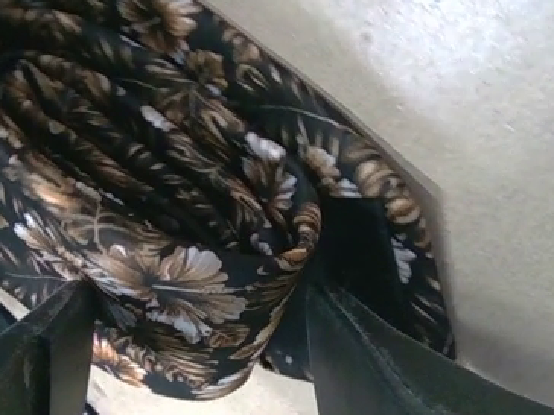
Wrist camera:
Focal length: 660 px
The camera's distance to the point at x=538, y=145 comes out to 116 mm.
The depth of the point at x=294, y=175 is 134 mm.
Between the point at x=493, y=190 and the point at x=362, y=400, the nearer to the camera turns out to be the point at x=362, y=400.
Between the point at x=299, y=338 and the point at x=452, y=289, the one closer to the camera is the point at x=452, y=289.
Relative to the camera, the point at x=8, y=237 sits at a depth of 133 mm.
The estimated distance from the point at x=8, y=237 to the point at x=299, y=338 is 75 mm.
